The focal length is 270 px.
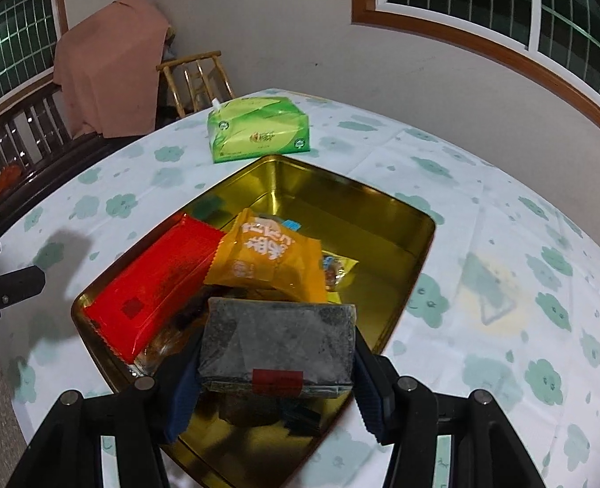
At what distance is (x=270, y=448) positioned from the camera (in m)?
0.130

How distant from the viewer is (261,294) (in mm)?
163

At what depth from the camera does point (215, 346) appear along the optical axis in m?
0.093

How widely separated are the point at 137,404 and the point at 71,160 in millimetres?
2125

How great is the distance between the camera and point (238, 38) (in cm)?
125.2

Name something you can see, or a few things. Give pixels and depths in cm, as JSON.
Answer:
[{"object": "gold rectangular metal tin", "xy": [408, 270], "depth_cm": 22.7}, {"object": "red packet", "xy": [151, 292], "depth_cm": 14.7}]

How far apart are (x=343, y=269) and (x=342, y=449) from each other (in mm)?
132

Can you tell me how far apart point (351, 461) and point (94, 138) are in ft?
7.163

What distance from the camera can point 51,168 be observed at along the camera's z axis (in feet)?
4.091

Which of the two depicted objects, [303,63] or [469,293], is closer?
[469,293]

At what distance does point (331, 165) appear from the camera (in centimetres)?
34.3

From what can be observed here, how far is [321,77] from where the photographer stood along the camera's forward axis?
1147mm

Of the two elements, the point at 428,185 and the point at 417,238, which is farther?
the point at 428,185

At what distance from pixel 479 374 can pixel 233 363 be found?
0.623 feet

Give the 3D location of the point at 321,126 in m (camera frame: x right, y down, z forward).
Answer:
(0.041, -0.203, 0.440)

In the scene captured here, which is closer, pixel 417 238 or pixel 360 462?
pixel 360 462

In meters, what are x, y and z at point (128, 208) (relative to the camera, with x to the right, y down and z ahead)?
(-0.208, -0.046, 0.283)

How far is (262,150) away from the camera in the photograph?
13.56 inches
